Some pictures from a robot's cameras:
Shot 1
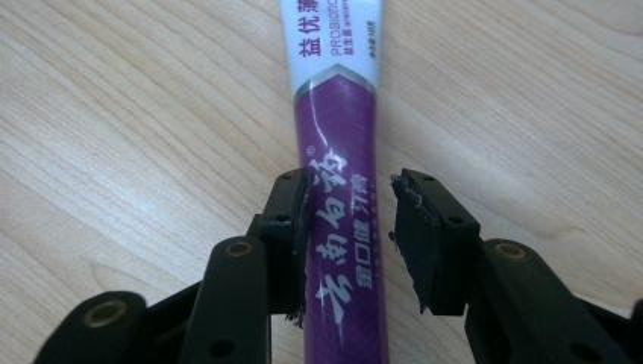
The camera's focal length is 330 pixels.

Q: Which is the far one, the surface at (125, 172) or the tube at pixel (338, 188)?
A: surface at (125, 172)
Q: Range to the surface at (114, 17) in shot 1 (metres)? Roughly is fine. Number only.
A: 0.14
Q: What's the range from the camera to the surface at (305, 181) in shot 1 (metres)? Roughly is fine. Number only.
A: 0.11
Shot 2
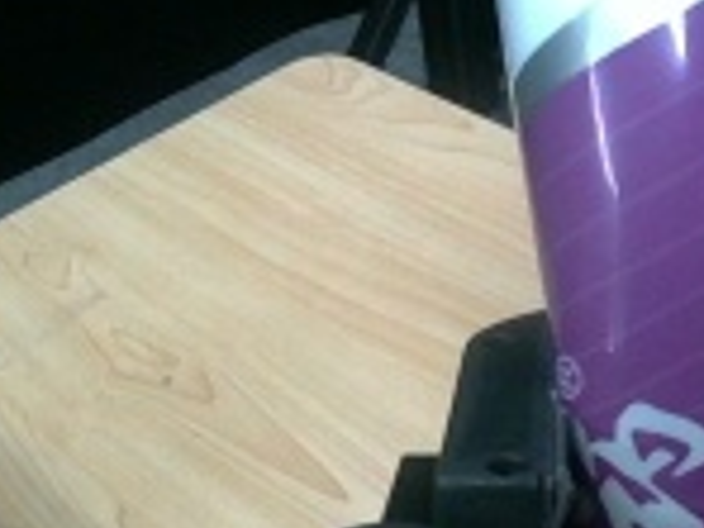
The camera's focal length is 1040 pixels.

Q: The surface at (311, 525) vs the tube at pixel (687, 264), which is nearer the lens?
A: tube at pixel (687, 264)
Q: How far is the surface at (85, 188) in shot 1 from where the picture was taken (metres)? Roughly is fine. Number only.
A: 0.14
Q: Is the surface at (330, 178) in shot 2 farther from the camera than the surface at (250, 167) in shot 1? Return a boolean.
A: True
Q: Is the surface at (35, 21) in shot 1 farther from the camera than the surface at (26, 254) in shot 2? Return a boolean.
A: False
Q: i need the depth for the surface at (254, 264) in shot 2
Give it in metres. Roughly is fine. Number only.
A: 0.45
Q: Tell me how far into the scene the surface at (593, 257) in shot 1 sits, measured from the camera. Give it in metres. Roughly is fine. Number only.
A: 0.14
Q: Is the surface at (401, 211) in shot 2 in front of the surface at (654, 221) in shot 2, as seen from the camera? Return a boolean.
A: False
